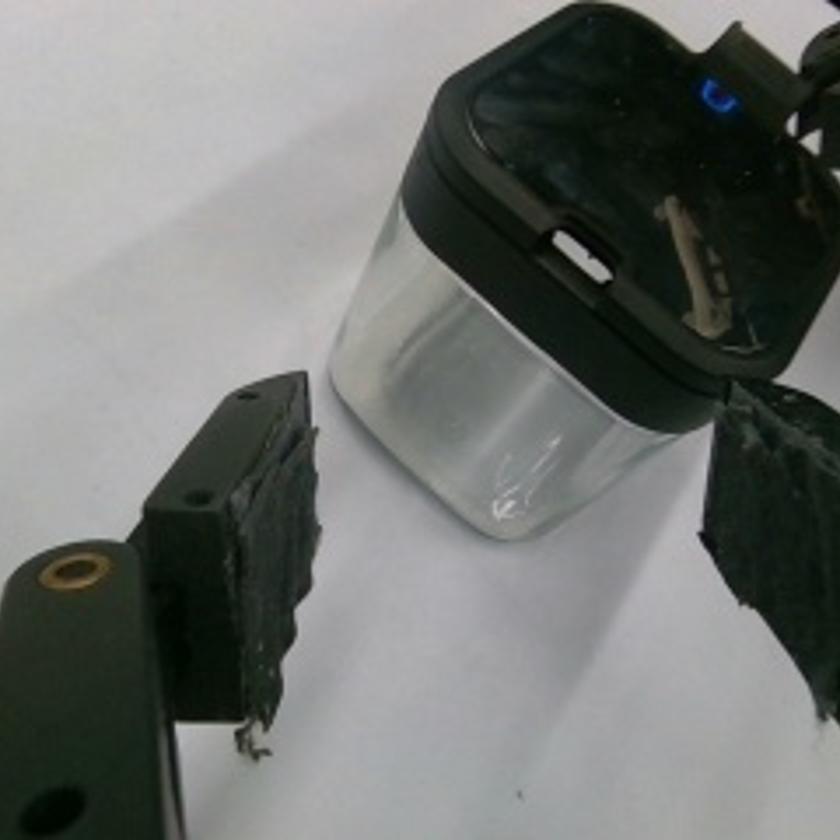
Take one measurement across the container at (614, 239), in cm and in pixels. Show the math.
Real size: about 10.4 cm
Edges: (406, 464), (730, 91)
Size in pixels = sqrt((730 - 406)^2 + (464 - 91)^2) = 494 px
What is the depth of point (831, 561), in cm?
7.6
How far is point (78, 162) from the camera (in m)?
0.197
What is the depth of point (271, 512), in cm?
8.3
